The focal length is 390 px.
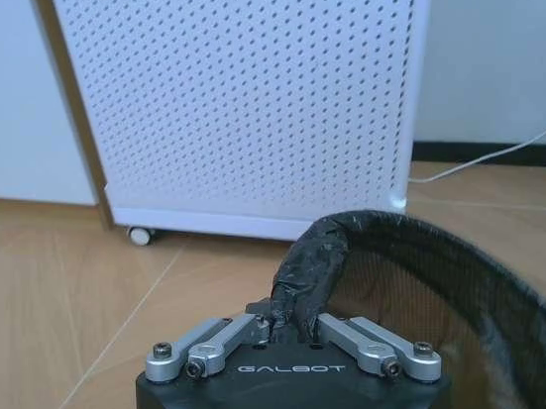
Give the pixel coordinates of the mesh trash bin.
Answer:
[466,294]

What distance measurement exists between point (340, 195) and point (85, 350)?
46.4cm

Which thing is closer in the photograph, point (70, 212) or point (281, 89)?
point (281, 89)

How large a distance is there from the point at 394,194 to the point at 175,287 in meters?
0.41

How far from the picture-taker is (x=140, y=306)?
651mm

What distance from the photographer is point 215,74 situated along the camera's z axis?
593mm

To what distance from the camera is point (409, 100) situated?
55.3 centimetres

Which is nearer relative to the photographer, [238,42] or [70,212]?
[238,42]

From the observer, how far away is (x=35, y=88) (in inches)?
28.11

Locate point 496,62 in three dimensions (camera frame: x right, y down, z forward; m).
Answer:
(0.536, -0.339, 0.959)

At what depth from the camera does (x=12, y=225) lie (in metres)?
0.91

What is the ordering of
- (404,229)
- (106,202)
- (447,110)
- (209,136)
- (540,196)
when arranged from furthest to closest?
(447,110) > (540,196) > (106,202) > (209,136) > (404,229)

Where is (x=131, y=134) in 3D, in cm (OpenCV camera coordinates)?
(-25.0, -12.4, 68.0)

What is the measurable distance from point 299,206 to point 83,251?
478mm

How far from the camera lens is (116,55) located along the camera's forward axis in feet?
2.02

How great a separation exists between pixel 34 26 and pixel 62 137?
0.20 meters

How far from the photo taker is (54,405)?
490mm

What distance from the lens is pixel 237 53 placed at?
570 mm
